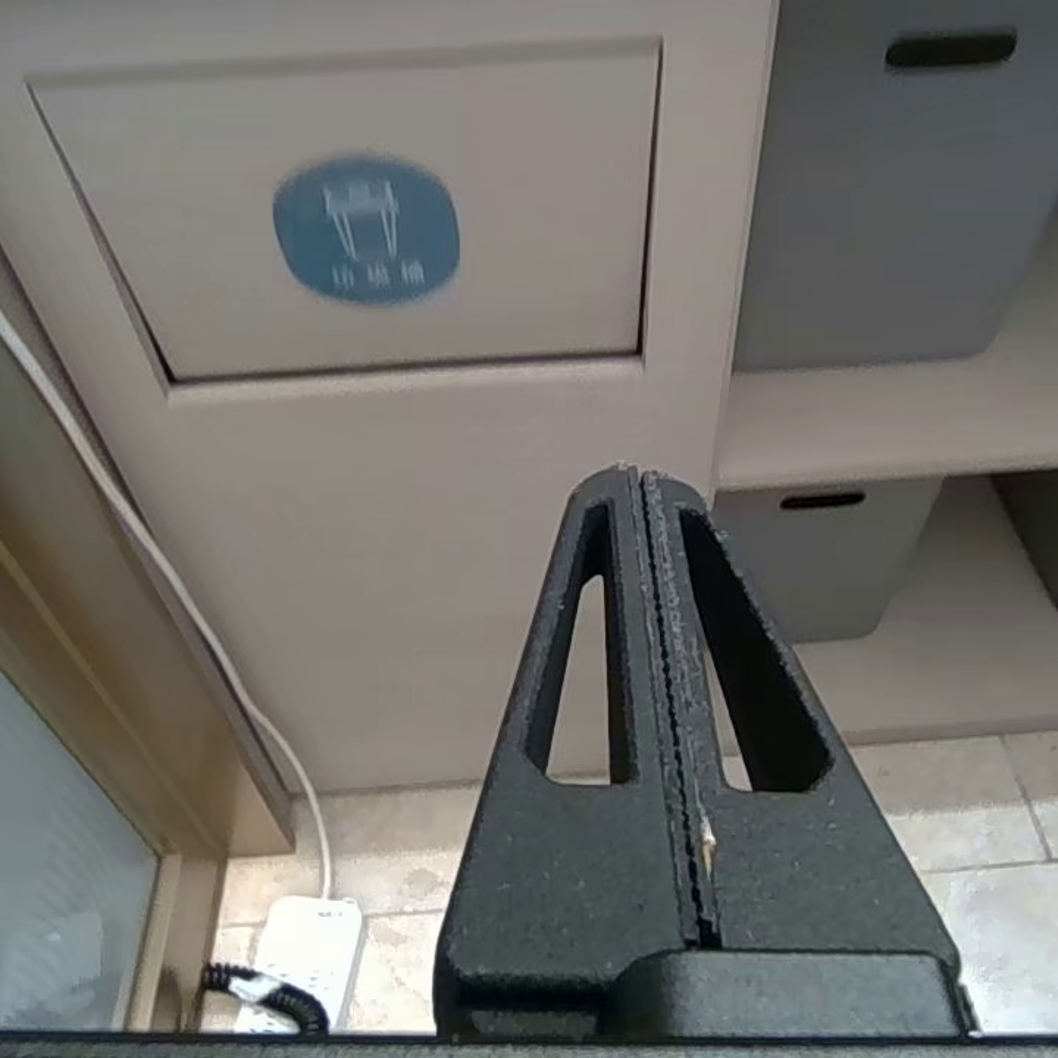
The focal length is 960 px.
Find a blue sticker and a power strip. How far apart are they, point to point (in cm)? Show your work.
Blue sticker: pixel (368, 232), depth: about 52.3 cm
Power strip: pixel (309, 942), depth: about 89.3 cm
Offset across the image: about 56.3 cm
Depth offset = 89.3 - 52.3 = 37.0 cm
Distance = sqrt(offset across the image^2 + depth offset^2) = sqrt(56.3^2 + 37.0^2) = 67.4 cm
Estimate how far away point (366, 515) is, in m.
0.678
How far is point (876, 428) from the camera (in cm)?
72.7
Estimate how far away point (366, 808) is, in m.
1.003
